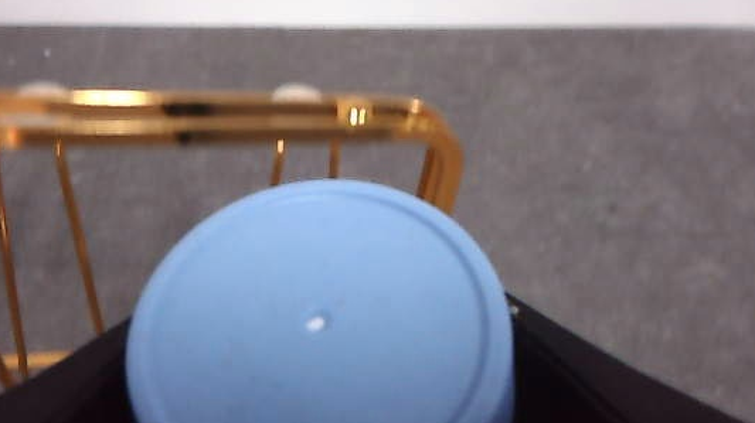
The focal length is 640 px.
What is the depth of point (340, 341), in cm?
9.2
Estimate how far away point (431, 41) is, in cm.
61.6
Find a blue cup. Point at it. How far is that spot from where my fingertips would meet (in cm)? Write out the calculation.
Where the fingertips would meet: at (333, 314), depth ~ 13.3 cm
Blue cup: at (320, 333), depth ~ 9.3 cm
Forward = object depth - fingertip depth = 9.3 - 13.3 = -4.0 cm
Right of the fingertips ~ -0.2 cm
Down from the fingertips ~ -0.5 cm
Straight-line distance = sqrt(forward**2 + right**2 + down**2) = sqrt((-4.0)**2 + (-0.2)**2 + (-0.5)**2) = 4.0 cm
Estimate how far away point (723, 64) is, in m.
0.627
